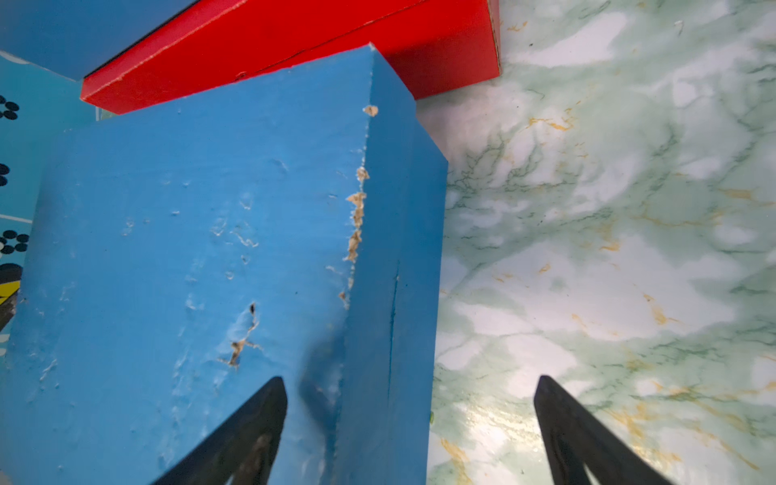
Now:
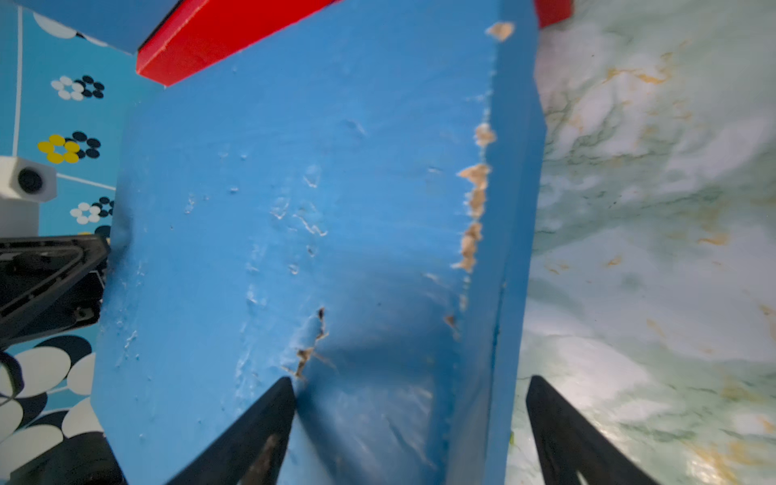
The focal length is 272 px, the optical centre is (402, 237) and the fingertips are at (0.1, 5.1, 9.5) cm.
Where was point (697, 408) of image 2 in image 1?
[612, 381]
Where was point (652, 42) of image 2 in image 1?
[558, 99]
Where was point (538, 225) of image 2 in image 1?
[484, 242]
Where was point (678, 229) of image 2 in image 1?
[586, 240]
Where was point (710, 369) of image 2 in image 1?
[618, 348]
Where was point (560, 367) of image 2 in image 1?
[510, 362]
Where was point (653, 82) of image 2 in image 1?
[561, 129]
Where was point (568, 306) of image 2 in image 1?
[513, 309]
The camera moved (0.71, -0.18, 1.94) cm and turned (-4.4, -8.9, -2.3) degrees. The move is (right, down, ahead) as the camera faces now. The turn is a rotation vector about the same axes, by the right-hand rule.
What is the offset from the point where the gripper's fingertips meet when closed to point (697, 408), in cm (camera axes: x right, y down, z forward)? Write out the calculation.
Same point in image 1: (612, 381)
Lens distortion: small
Without the rotation = (612, 381) rotated by (4.4, 8.9, 2.3) degrees = (671, 383)
Disparity in x = 671 - 697 = -26 px
Pixels from centre = 671 - 402 = 269 px
Depth = (focal length × move right - pixels from centre × move ahead) / disparity = (272 × 0.71 - 269 × 1.94) / (-26) = (193.12 - 521.86) / (-26) = -328.74 / (-26) = 12.6 cm
Right of the camera ≈ 13.7 cm
Down from the camera ≈ 7.5 cm
From the fingertips = (right, down, depth) - fingertips = (13.7, 7.5, 12.6) - (0.1, 5.1, 9.5) = (13.6, 2.4, 3.1) cm
Would closing now pinch that exact spot? no
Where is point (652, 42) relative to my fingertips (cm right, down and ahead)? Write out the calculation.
Same point in image 1: (558, 99)
Lens distortion: small
Without the rotation = (558, 99) rotated by (4.4, 8.9, 2.3) degrees = (637, 62)
Disparity in y = 62 - 42 = 20 px
Pixels from centre = 62 - 237 = -175 px
Depth = (focal length × move down - pixels from centre × move ahead) / disparity = (272 × (-0.18) - (-175) × 1.94) / 20 = (-48.96 - (-339.5)) / 20 = 290.54 / 20 = 14.5 cm
Right of the camera ≈ 13.4 cm
Down from the camera ≈ -9.8 cm
From the fingertips = (right, down, depth) - fingertips = (13.4, -9.8, 14.5) - (0.1, 5.1, 9.5) = (13.3, -14.9, 5.0) cm
Would closing now pinch that exact spot? no
